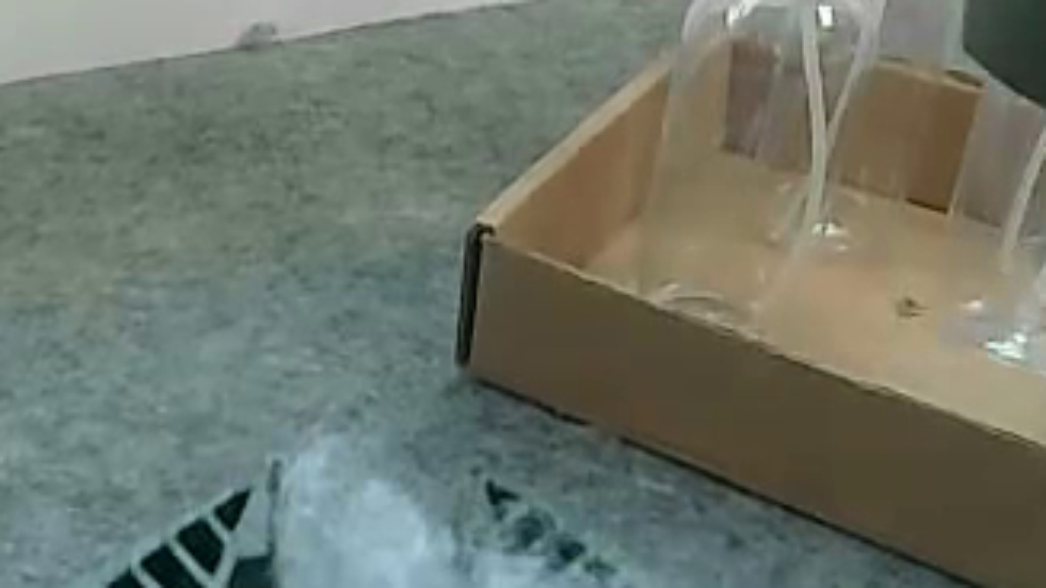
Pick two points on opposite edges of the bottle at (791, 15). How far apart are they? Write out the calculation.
Actual size: about 3.8 cm
Edges: (689, 14), (868, 17)
Size in pixels = sqrt((868 - 689)^2 + (17 - 14)^2) = 179 px
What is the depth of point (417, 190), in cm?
41.8
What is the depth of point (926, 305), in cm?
37.3
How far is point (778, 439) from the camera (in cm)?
29.9
